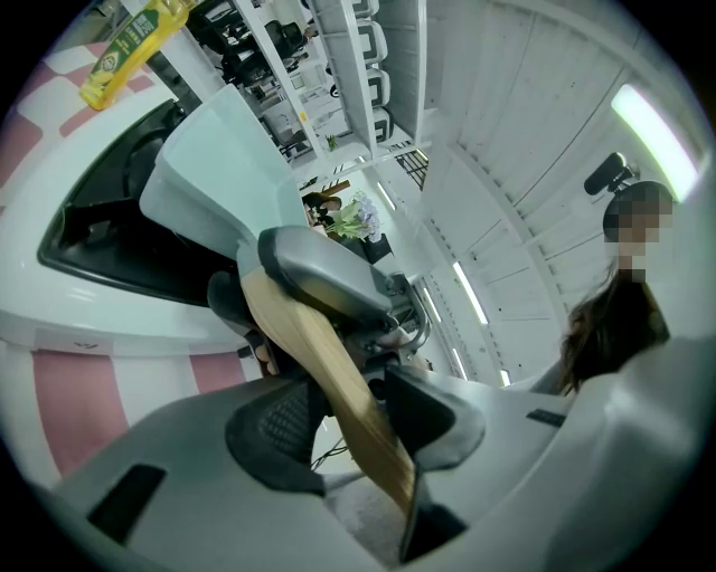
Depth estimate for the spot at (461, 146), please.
1.68 m

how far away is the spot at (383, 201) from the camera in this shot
4.59 m

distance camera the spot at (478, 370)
3.89 m

